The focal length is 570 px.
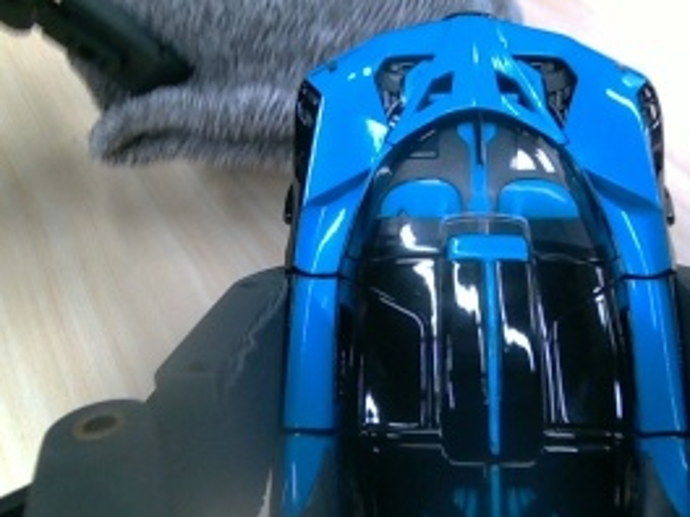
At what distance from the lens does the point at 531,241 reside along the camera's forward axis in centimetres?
7.8

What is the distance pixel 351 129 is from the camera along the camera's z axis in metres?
0.090

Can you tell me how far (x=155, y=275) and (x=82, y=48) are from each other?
0.275 ft

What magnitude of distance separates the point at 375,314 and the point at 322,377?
0.037ft

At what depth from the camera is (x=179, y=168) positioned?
0.856 ft

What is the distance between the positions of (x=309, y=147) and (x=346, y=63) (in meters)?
0.017

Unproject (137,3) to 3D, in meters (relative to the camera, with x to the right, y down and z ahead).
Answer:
(-0.063, -0.078, 0.186)

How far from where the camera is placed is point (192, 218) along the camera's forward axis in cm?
24.4

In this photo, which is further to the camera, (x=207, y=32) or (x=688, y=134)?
(x=688, y=134)

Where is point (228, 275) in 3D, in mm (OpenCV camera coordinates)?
(-43, 7, 225)

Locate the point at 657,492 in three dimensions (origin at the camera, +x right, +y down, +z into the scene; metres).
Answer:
(0.041, 0.031, 0.069)

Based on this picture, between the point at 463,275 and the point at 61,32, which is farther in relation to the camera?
the point at 61,32

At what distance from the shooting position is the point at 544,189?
81mm

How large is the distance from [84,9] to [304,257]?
136 mm

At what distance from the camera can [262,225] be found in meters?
0.235

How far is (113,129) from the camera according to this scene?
7.83 inches

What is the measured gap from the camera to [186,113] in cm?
19.2

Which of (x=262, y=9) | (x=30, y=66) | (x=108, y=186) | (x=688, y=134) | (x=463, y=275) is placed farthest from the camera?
(x=30, y=66)

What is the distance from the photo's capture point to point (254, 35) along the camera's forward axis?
0.589 feet

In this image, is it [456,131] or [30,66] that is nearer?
[456,131]

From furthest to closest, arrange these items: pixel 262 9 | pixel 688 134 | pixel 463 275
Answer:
pixel 688 134 → pixel 262 9 → pixel 463 275
